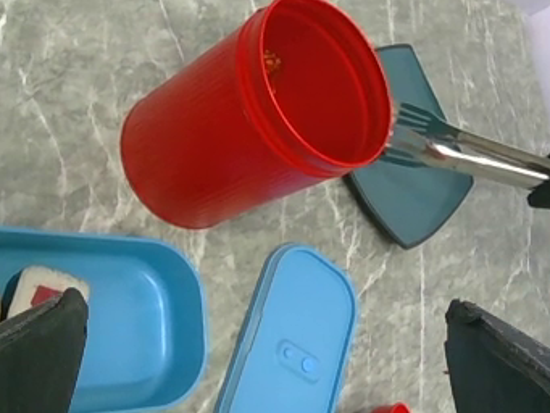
Between the red cup at [299, 71] and the dark teal plate at [410, 200], the lens is nearest to the red cup.
Along its longest axis, the red cup at [299, 71] measures 0.182m.
The red cup at [299, 71] is roughly 0.096m across.
In the real scene, the red cup at [299, 71] and the dark teal plate at [410, 200] are separated by 0.240m, point to point.
